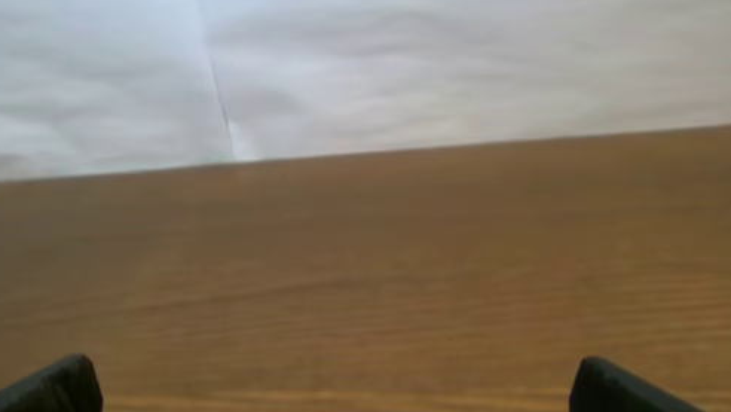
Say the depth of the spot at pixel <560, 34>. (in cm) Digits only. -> 57.5
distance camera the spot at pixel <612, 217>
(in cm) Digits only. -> 48.0
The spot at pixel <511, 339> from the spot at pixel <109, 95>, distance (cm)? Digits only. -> 57.4
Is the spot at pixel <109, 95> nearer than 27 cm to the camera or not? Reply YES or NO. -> NO.
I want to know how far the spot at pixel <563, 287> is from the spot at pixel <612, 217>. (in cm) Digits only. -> 12.3
